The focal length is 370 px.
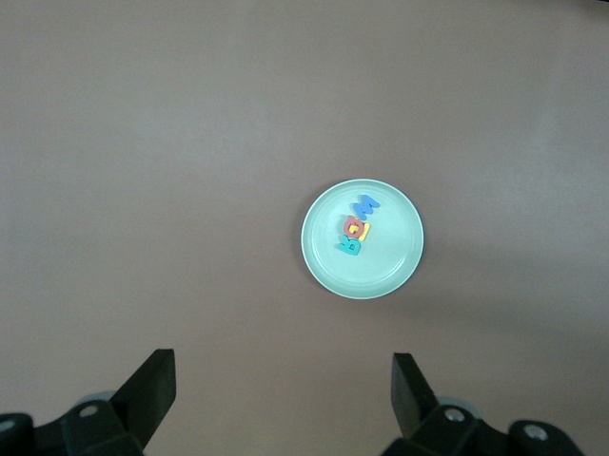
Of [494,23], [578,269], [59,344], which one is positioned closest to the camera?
[494,23]

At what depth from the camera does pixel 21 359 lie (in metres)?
0.69

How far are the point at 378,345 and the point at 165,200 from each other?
0.45 m

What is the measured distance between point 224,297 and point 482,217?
1.526ft

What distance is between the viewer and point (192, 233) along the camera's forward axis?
0.64m

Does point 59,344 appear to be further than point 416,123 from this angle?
Yes

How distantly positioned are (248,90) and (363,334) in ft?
1.51

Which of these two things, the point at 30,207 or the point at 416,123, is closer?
the point at 416,123

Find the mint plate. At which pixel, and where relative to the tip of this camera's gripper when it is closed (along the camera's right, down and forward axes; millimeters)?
[400,261], offset (166, -12, 454)

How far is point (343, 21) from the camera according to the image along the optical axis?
1.938 feet

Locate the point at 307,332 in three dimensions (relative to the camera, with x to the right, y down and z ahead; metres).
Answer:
(0.001, 0.178, 0.653)

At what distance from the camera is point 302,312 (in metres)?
0.65

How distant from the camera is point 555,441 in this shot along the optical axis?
9.2 centimetres

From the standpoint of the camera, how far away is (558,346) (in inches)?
24.96

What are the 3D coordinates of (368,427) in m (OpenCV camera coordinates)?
(0.112, 0.357, 0.668)

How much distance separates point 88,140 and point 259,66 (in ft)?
1.05

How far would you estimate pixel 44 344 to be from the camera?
0.68 m

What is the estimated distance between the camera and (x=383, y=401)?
66.1 cm
